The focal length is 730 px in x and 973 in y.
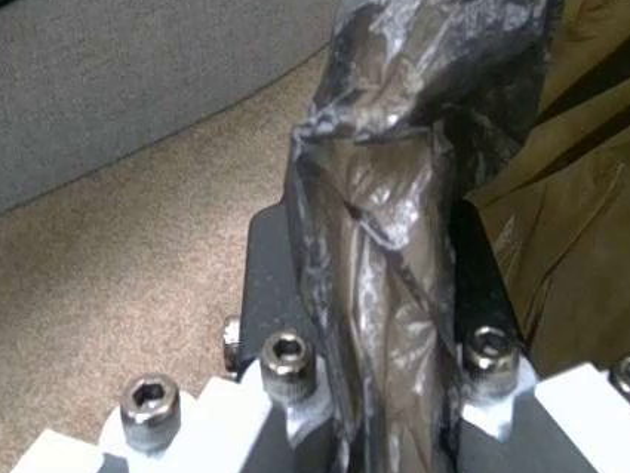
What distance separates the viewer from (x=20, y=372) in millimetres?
551

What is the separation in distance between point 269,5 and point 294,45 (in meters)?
0.06

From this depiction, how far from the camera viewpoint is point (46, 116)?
59.5cm

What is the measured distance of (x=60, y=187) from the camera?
64.5 cm

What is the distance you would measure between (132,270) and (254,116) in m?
0.17

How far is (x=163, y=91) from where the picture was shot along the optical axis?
653 mm

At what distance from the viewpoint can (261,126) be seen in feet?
2.25

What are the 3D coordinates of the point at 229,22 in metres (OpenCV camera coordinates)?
(-0.081, -0.150, 0.658)

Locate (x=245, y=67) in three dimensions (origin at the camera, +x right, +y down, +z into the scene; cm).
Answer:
(-6.9, -12.5, 69.7)

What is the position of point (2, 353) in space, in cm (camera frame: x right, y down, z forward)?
(-24.4, 6.8, 56.0)

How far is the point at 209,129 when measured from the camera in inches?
27.05

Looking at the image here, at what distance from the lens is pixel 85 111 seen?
0.62 meters

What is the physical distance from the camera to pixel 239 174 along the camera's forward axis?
656 millimetres

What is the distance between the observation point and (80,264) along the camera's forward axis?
0.60m
